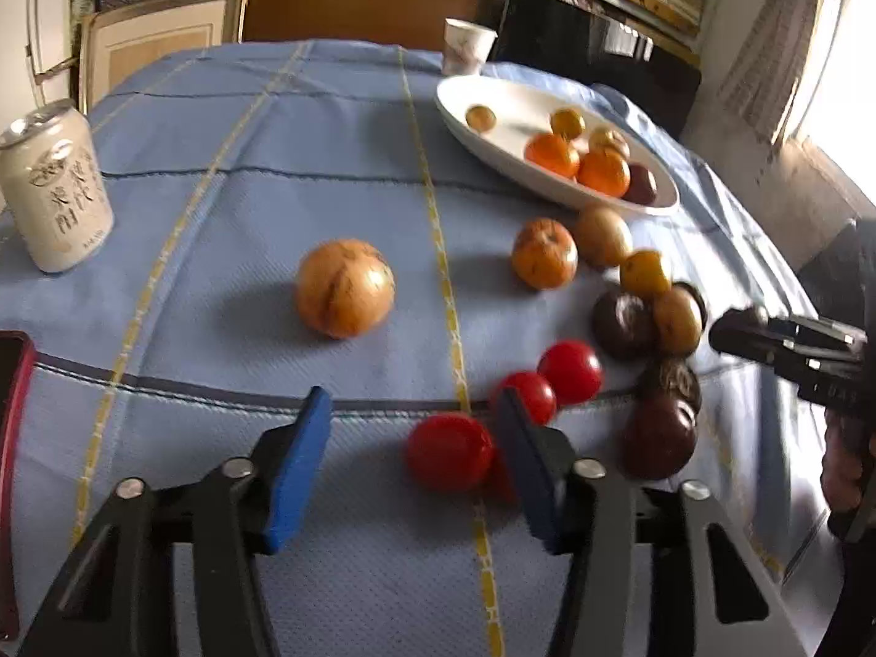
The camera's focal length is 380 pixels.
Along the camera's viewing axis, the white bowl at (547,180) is 240 millimetres out.
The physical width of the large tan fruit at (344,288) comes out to 44 millimetres.
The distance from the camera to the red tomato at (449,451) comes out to 118 millimetres.
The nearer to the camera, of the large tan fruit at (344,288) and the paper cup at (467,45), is the large tan fruit.
